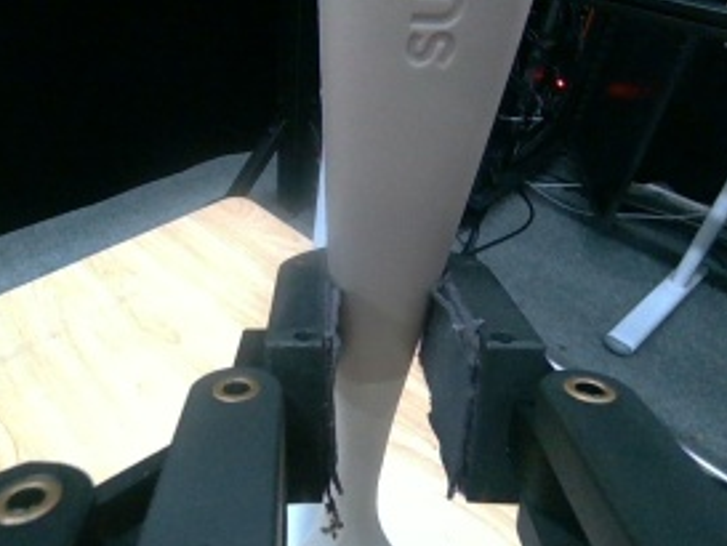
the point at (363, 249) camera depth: 3.2 in.
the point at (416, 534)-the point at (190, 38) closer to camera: The point at (416, 534).
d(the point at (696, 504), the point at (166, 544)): 1.9 in.
